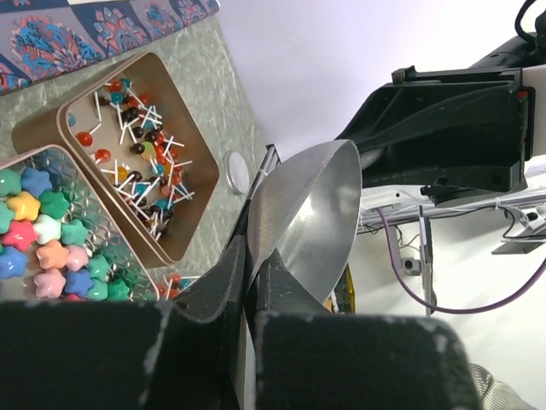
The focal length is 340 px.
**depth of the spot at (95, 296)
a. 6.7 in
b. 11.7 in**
b. 11.7 in

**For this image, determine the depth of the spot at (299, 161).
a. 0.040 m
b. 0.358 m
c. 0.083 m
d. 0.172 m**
d. 0.172 m

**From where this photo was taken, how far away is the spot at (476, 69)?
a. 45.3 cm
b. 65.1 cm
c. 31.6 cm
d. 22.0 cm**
d. 22.0 cm

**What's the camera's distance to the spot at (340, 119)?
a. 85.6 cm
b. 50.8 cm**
a. 85.6 cm

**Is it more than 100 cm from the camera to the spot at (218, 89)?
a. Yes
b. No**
b. No

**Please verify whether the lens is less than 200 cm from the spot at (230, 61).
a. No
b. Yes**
b. Yes

